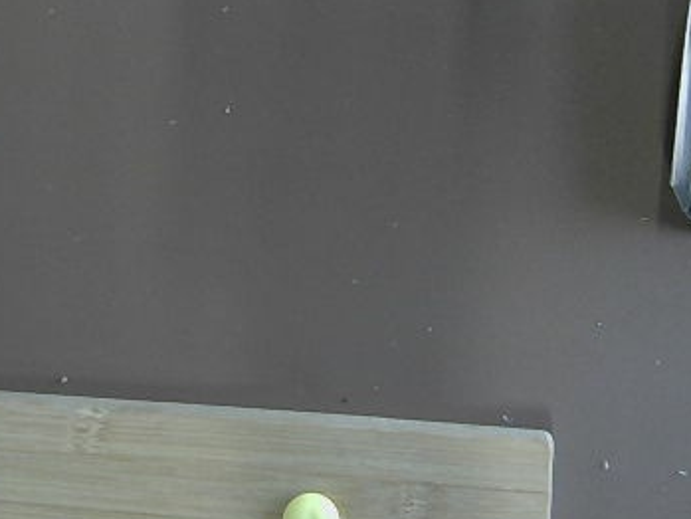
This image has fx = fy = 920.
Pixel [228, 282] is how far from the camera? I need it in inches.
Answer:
About 15.1 inches.
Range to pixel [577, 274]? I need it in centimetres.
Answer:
Depth: 35.9 centimetres.
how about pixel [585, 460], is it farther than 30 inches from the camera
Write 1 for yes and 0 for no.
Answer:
0
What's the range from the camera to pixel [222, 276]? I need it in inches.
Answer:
Approximately 15.1 inches.
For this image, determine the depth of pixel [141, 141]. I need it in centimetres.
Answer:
38.8 centimetres or so.
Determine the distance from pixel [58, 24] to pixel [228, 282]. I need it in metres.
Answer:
I get 0.133 metres.
